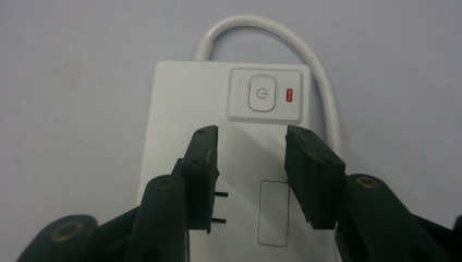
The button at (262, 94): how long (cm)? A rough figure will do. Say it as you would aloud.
Two centimetres
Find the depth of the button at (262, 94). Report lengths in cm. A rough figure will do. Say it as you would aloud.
Twelve centimetres
